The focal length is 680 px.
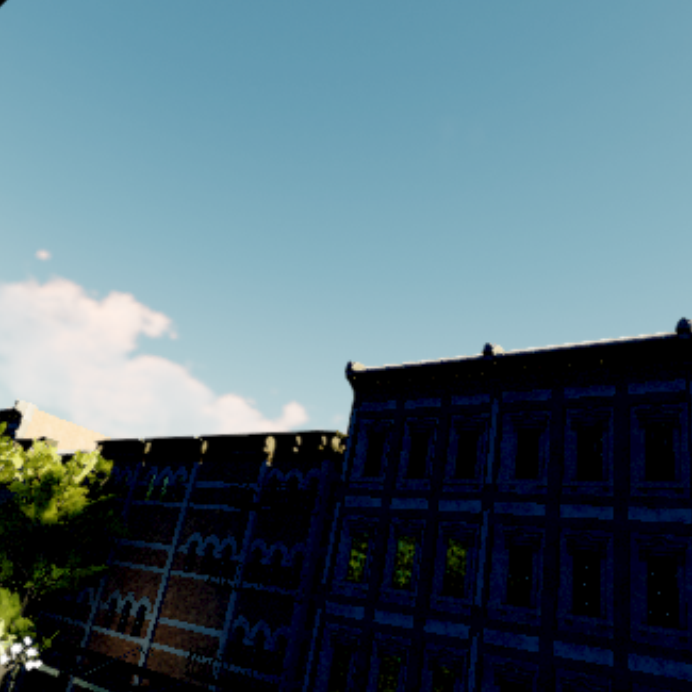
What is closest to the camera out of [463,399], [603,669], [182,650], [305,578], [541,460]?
[603,669]

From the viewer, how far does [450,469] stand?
764 inches

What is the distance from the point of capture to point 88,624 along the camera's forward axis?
27898 mm

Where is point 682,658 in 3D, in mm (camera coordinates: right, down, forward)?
(6626, 6140, 14181)

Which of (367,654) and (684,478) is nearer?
(684,478)

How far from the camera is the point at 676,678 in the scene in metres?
14.1

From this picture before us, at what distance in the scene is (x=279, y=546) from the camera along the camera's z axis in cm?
2339

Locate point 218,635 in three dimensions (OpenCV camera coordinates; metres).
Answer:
(-4.36, 9.68, 23.53)

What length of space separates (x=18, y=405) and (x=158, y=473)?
15.3 metres

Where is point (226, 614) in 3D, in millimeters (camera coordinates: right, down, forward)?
(-4070, 8949, 23460)

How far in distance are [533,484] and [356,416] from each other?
642 centimetres

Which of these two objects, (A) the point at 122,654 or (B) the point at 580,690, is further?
(A) the point at 122,654

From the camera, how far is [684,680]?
1399 centimetres

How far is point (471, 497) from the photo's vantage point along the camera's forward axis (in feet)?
60.5

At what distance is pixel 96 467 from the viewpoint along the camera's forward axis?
27.1 m

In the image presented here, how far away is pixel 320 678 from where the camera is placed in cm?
1934

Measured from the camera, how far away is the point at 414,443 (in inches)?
808

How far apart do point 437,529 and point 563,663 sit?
4.51 m

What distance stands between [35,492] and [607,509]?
62.8 feet

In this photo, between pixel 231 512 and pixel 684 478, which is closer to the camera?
pixel 684 478

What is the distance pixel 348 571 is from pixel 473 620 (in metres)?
4.34

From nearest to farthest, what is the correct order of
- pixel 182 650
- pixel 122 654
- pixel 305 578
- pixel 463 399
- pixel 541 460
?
pixel 541 460
pixel 463 399
pixel 305 578
pixel 182 650
pixel 122 654

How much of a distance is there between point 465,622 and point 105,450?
2142 cm
